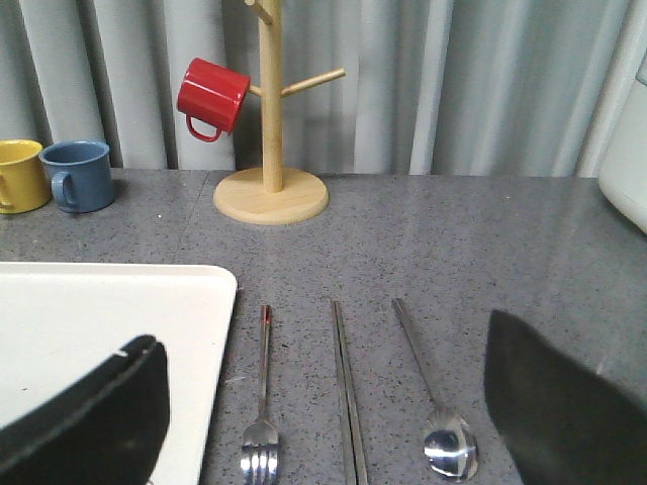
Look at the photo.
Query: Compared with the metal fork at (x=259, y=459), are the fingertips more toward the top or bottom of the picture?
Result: top
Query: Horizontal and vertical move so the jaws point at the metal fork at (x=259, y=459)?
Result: 4 cm left / 19 cm down
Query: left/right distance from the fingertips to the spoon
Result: 9 cm right
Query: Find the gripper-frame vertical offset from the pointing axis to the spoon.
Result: 19 cm down
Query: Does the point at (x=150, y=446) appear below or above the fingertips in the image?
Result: below
